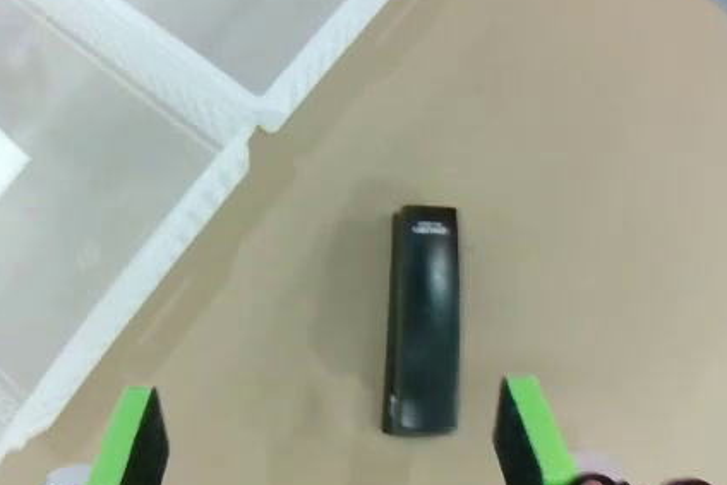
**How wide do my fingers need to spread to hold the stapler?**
3.3 cm

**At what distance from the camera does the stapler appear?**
27.6 cm

